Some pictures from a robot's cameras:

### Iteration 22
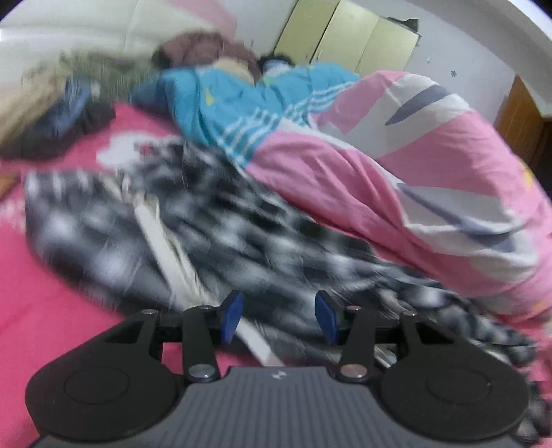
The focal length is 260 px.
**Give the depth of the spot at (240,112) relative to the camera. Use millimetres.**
477mm

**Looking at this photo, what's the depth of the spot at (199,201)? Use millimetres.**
284mm

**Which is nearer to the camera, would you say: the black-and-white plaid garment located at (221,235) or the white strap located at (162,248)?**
the white strap


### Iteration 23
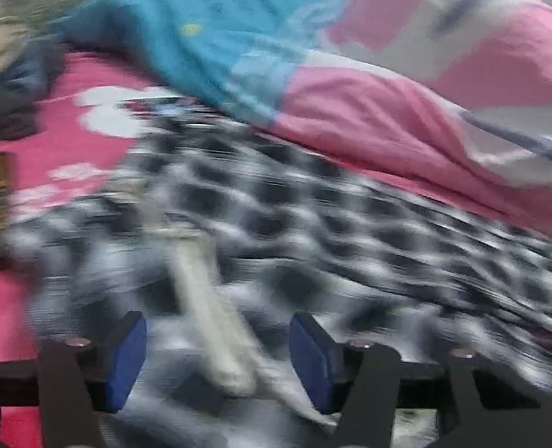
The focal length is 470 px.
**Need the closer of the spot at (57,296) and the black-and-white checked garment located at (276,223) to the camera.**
the spot at (57,296)

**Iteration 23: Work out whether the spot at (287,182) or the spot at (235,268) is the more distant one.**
the spot at (287,182)

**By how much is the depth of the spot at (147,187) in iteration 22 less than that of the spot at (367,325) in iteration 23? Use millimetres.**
46mm

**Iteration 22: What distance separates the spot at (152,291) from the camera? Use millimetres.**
152mm

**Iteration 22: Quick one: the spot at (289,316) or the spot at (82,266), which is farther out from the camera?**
the spot at (289,316)

